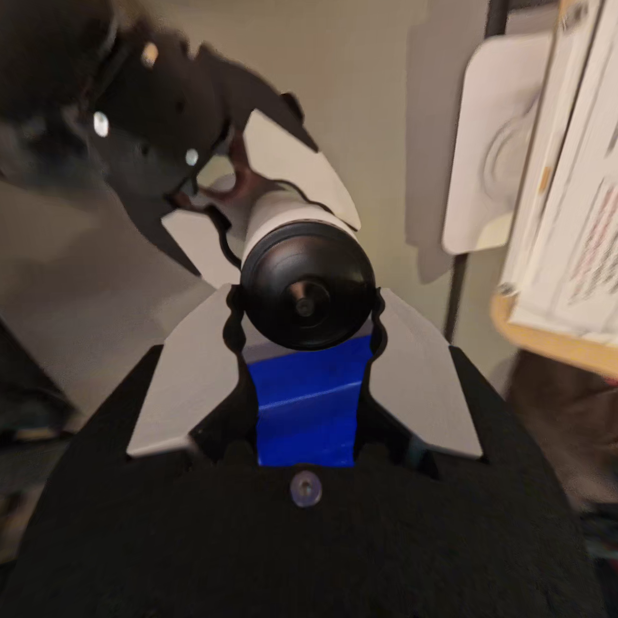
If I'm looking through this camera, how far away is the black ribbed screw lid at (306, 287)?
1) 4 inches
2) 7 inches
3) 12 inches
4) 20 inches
1)

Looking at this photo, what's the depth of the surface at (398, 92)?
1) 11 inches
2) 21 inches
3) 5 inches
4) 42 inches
1)

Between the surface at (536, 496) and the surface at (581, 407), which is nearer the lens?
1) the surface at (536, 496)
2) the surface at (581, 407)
1)

